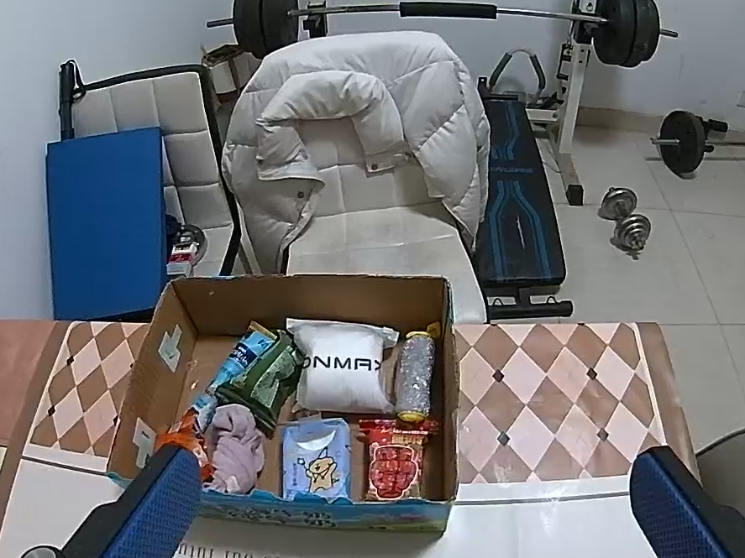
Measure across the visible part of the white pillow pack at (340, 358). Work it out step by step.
True size: about 10.0 cm
Edge pixels: (337, 413), (342, 322)
Size in pixels = sqrt((342 - 337)^2 + (413 - 322)^2) = 91 px
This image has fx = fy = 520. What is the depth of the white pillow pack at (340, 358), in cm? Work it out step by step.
Depth = focal length * true size / size in pixels = 520 * 10.0 / 91 = 57.1 cm
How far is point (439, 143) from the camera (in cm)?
106.2
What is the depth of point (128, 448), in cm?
44.5
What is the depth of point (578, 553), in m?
0.460
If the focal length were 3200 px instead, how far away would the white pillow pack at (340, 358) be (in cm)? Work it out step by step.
Depth = focal length * true size / size in pixels = 3200 * 10.0 / 91 = 351.6 cm
